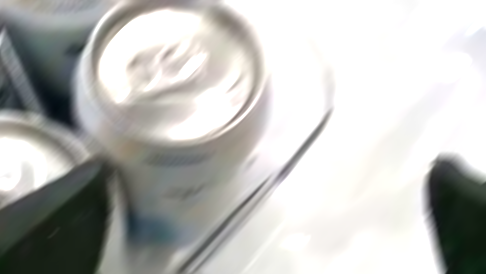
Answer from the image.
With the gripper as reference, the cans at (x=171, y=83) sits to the left.
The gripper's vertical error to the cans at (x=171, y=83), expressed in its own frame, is 0.01 metres up.
